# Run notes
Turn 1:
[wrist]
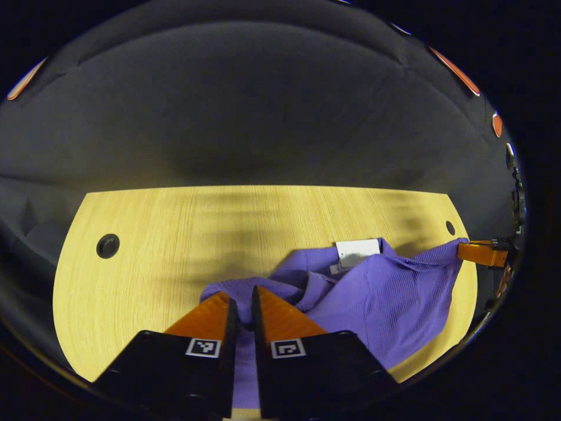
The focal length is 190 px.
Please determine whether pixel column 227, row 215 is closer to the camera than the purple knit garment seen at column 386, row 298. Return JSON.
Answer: {"result": false}
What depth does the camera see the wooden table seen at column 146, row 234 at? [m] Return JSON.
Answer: {"result_m": 0.26}
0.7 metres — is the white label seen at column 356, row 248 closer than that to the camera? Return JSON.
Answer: {"result": true}
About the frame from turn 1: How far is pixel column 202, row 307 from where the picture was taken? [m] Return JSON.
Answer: {"result_m": 0.10}
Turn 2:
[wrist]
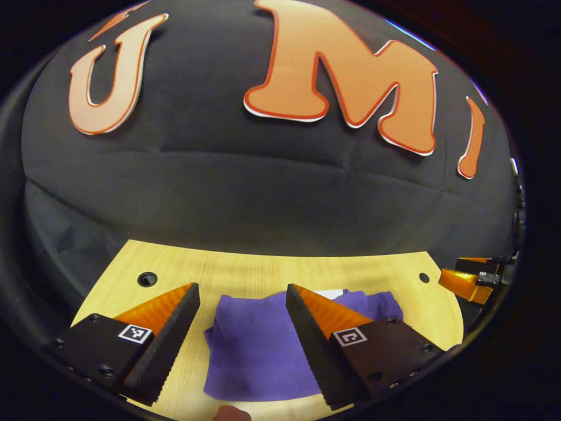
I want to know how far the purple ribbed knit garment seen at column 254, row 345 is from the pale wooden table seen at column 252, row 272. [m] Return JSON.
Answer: {"result_m": 0.22}
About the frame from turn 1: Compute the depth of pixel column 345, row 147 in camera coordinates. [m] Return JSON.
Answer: {"result_m": 0.28}
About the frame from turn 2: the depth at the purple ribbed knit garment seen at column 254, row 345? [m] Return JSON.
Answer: {"result_m": 0.28}
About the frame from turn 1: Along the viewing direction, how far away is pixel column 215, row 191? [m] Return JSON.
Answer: {"result_m": 0.33}
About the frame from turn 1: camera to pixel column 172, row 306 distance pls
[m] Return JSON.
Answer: {"result_m": 0.20}
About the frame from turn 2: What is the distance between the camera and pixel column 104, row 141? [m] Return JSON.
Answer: {"result_m": 0.24}
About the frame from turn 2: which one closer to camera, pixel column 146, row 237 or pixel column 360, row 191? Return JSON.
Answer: {"result": "pixel column 360, row 191"}
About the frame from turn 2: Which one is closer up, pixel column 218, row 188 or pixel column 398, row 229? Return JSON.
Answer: {"result": "pixel column 218, row 188"}
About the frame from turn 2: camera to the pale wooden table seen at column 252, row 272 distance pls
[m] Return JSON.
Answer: {"result_m": 0.46}
